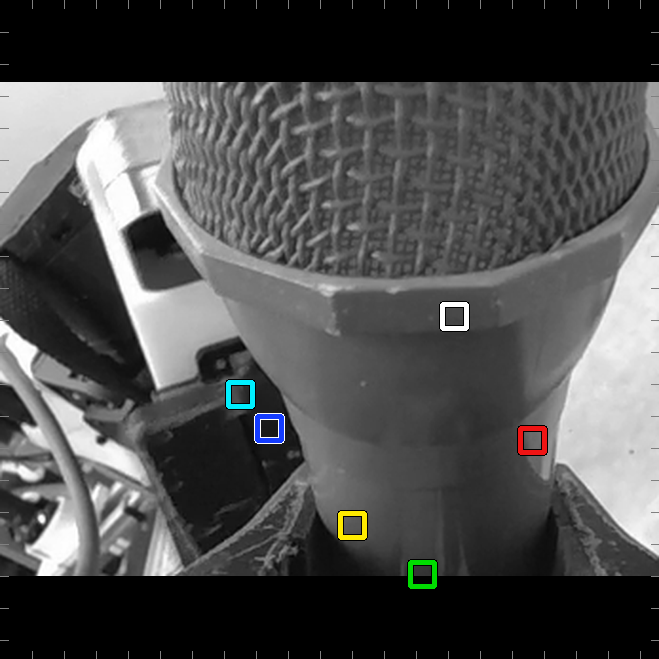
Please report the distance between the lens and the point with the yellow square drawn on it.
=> 10.5 centimeters
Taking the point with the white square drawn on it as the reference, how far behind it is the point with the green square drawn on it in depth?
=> 3.4 centimeters
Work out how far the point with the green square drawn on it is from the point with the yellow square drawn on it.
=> 1.2 centimeters
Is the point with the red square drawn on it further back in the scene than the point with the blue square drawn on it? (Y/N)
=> N
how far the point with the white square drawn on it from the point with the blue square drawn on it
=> 12.3 centimeters
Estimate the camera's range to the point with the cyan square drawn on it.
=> 18.5 centimeters
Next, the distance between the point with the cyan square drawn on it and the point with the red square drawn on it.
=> 10.1 centimeters
